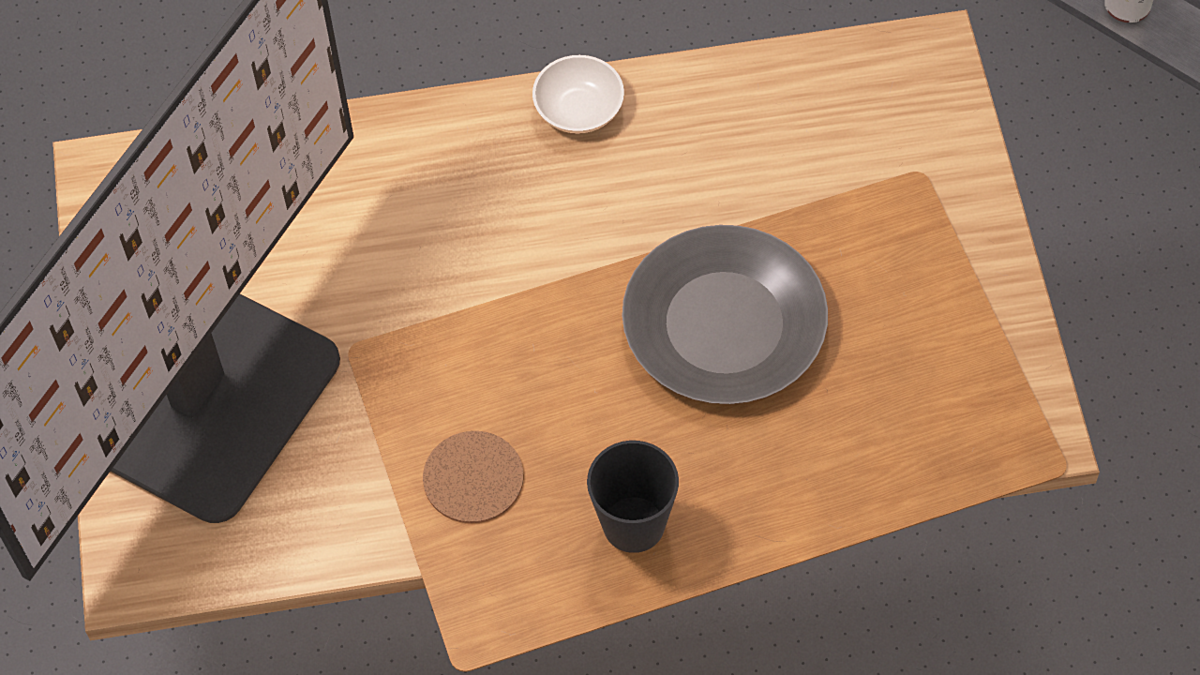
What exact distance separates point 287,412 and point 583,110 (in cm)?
44.8

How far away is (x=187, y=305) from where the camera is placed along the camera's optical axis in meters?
2.25

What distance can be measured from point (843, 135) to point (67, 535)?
4.028ft

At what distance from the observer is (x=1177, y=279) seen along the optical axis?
3360 millimetres

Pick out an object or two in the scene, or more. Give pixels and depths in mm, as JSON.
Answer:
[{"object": "monitor", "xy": [170, 291], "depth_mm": 2208}, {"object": "plate", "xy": [725, 314], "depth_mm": 2448}]

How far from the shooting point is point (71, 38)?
11.780 feet

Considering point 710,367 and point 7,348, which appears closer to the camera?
point 7,348

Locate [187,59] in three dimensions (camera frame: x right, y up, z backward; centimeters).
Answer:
(-58.5, 39.5, -356.9)

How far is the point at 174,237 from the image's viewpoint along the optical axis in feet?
7.12

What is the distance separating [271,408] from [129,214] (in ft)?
1.25

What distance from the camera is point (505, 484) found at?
2365 millimetres

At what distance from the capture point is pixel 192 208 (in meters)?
2.17

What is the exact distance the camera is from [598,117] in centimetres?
256.5

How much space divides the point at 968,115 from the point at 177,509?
34.96 inches

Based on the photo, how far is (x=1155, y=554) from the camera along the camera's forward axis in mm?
3168

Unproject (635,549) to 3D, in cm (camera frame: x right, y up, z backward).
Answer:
(3.3, -19.6, -232.3)

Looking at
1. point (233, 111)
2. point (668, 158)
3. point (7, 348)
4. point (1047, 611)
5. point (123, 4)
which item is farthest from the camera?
point (123, 4)

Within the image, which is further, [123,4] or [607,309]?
[123,4]
